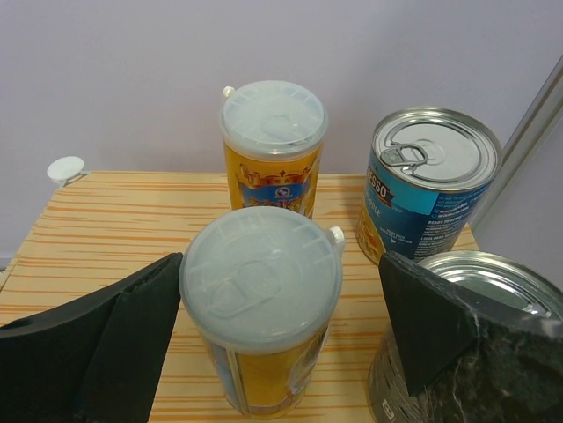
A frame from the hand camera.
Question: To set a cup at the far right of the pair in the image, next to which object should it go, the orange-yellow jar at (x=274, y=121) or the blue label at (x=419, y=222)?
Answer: the blue label

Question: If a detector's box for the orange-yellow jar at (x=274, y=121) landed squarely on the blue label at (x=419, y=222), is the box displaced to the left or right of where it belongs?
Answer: right

